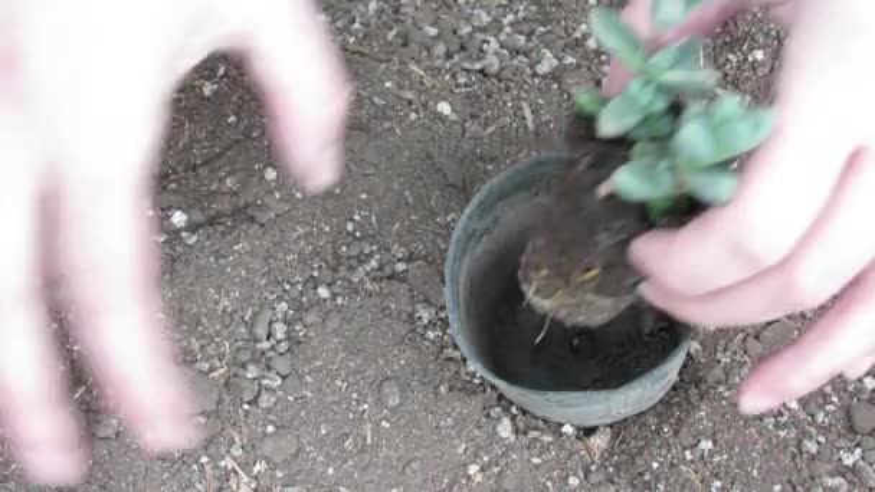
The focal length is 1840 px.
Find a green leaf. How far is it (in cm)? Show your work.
Location: (631, 108)
Opposite edges: (596, 131), (658, 88)
Apparent size = √((658 - 596)² + (131 - 88)²) = 75 px
Real size ≈ 2.1 cm
Depth = focal length × real size / apparent size = 1840 × 2.1 / 75 = 51.5 cm
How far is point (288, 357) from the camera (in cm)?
70.6
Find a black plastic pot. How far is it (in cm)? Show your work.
Location: (494, 266)
Opposite edges: (468, 206), (600, 425)
Apparent size = √((600 - 468)² + (425 - 206)²) = 256 px
Real size ≈ 9.5 cm
Depth = focal length × real size / apparent size = 1840 × 9.5 / 256 = 68.3 cm
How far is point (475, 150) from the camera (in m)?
0.729
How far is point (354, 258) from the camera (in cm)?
71.6
